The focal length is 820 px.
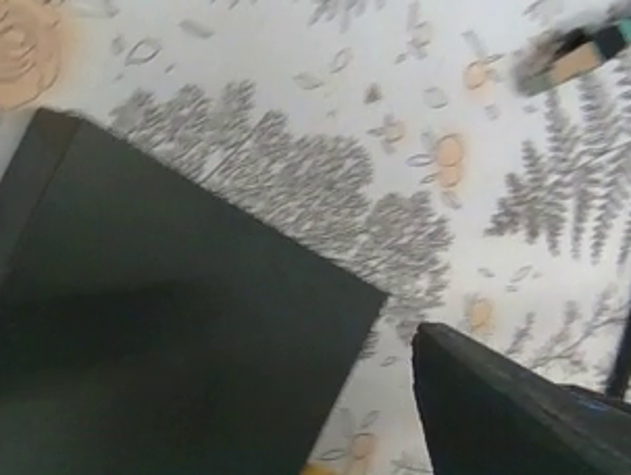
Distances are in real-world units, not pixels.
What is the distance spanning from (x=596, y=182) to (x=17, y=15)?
218mm

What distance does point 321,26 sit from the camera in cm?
21.7

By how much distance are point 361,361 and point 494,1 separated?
0.116 metres

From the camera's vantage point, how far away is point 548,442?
9.9 cm

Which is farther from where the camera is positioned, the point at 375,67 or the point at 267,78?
the point at 375,67

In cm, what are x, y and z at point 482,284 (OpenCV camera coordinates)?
(5.4, 1.6, 28.2)

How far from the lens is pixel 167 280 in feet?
0.577

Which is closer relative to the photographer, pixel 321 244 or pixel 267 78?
pixel 267 78

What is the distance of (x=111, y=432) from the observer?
0.573ft

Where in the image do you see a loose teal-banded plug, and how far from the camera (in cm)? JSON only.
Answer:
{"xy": [569, 57], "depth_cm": 27.1}

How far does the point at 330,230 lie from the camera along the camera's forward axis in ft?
0.769

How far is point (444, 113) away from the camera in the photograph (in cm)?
25.3

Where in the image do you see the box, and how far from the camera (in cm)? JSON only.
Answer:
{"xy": [142, 421], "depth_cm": 17.9}

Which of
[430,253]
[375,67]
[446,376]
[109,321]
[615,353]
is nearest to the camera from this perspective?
[446,376]

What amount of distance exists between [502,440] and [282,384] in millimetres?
97

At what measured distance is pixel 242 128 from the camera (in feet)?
0.683

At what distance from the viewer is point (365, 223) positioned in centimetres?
24.2

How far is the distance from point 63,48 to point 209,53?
38 millimetres

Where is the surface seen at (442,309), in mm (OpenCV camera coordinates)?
(40, 23, 272)
